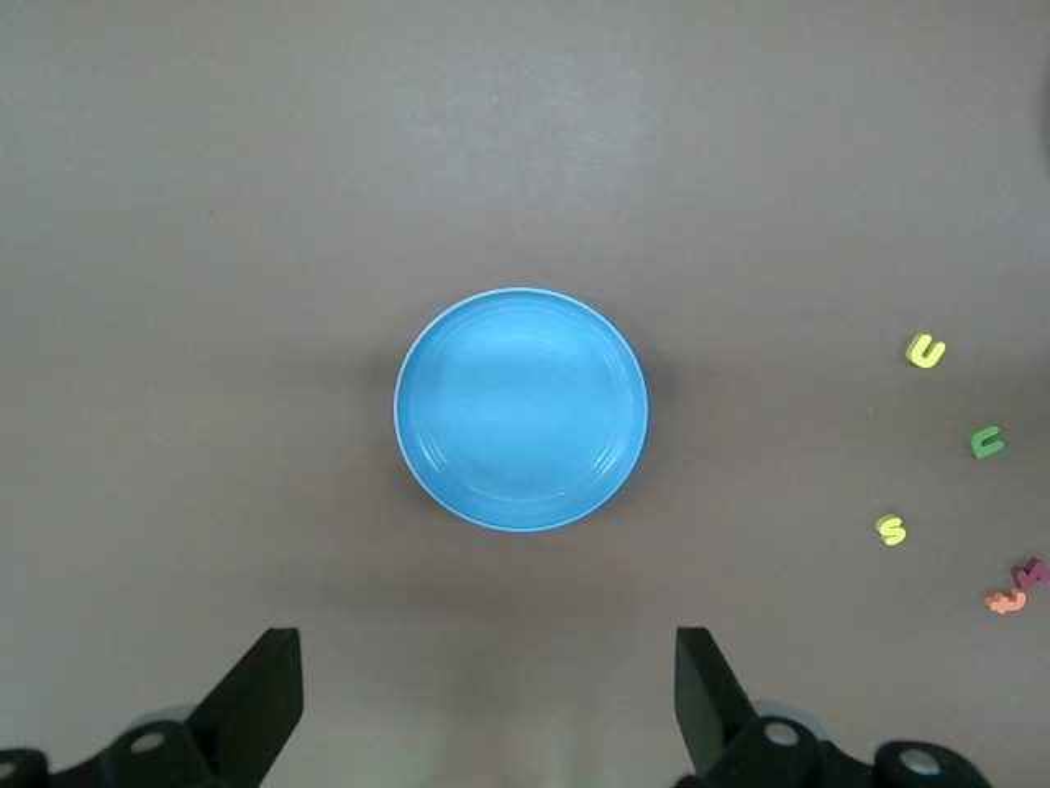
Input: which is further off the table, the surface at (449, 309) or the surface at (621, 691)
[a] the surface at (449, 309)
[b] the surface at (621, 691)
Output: [a] the surface at (449, 309)
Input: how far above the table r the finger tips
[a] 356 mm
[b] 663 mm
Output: [a] 356 mm
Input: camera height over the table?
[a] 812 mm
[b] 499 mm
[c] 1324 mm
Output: [b] 499 mm
